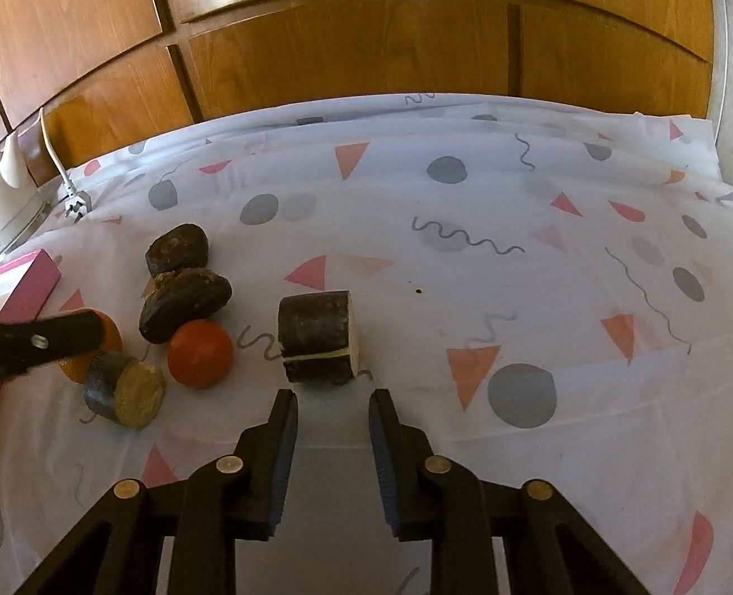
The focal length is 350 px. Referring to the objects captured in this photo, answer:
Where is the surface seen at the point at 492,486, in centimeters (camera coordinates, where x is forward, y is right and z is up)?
(7.0, 3.2, -4.5)

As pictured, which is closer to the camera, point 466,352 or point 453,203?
point 466,352

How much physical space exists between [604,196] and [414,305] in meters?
0.19

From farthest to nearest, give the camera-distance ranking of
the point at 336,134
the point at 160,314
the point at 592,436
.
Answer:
the point at 336,134 > the point at 160,314 > the point at 592,436

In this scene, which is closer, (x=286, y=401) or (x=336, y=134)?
(x=286, y=401)

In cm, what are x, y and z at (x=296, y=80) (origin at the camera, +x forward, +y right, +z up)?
(32.9, -7.3, 24.8)

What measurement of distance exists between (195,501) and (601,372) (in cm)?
15.8

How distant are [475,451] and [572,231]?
0.518 ft

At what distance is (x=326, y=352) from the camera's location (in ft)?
0.37

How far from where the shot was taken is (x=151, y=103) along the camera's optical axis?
325 mm

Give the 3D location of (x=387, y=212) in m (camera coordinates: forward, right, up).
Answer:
(0.216, 0.014, 0.054)

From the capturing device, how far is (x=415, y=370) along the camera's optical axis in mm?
138

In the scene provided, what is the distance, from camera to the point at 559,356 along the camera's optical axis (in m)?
0.13

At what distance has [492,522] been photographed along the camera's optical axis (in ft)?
0.21

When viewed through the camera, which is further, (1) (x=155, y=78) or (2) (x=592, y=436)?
(1) (x=155, y=78)

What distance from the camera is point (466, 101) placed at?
1.050 ft

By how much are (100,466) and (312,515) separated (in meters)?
0.10

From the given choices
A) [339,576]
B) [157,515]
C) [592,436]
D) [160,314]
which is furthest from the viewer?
[160,314]

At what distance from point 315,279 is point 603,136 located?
36.1 cm

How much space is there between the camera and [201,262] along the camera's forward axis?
0.616 feet

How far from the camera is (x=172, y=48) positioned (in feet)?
0.92

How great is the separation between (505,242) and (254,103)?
32.9 centimetres

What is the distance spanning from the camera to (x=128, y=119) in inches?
13.14
